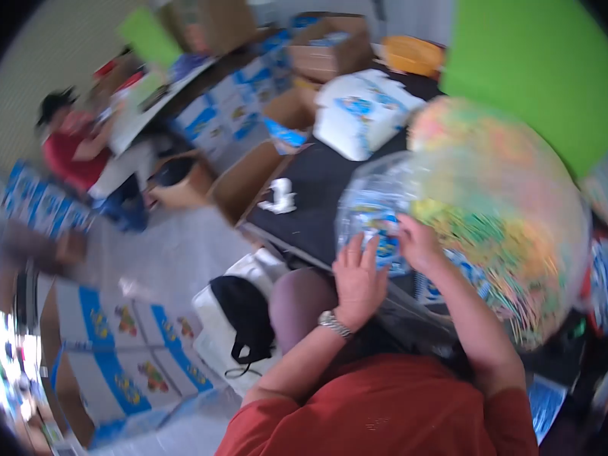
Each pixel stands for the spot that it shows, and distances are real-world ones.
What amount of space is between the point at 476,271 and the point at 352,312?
295 mm

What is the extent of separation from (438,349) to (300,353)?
0.32m

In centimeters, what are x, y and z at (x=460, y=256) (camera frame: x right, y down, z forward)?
(32.4, 5.7, 40.3)

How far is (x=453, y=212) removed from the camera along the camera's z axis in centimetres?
43.4

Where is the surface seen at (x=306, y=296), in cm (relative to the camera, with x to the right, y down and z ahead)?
(0.4, 12.5, 41.5)

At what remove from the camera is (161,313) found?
803 millimetres

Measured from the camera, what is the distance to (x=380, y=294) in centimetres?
34.5

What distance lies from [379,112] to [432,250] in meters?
0.41

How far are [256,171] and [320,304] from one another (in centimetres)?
76.0

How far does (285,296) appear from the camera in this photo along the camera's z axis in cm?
41.3

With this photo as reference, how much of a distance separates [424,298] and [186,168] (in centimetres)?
123.3

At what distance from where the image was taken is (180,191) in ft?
3.97

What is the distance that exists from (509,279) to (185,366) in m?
1.04

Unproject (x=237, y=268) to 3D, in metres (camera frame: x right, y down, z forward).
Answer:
(-0.222, 0.133, 0.745)

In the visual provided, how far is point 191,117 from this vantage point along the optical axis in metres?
1.24

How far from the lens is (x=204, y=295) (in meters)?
0.69

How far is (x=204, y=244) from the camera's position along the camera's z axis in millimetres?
1273

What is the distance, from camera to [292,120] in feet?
3.44
